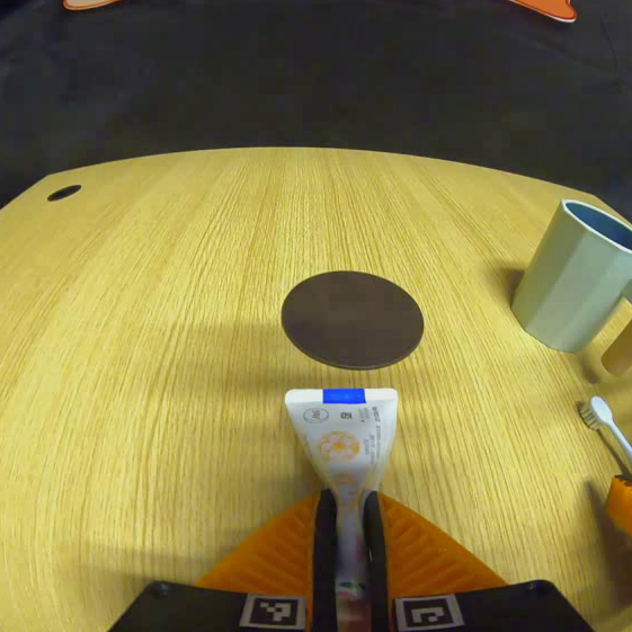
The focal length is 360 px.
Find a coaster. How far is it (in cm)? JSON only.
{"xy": [352, 319], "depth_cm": 22.1}
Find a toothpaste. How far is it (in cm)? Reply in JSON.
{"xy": [345, 436], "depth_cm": 12.8}
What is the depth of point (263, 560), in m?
0.085
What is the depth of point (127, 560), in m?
0.111
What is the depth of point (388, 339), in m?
0.214
